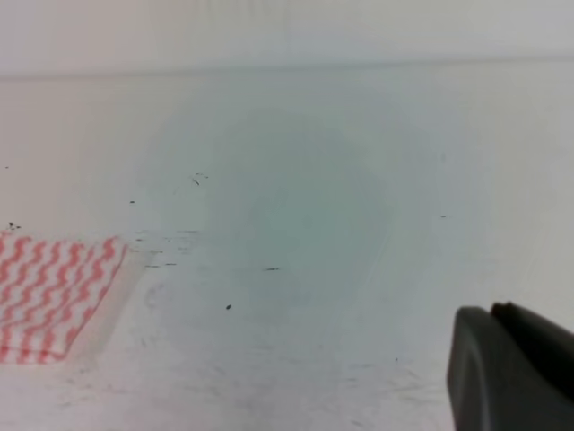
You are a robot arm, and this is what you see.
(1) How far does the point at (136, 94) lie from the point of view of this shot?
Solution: About 65.8 centimeters.
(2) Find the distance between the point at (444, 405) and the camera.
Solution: About 28.8 centimeters.
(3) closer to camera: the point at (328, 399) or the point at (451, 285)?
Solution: The point at (328, 399).
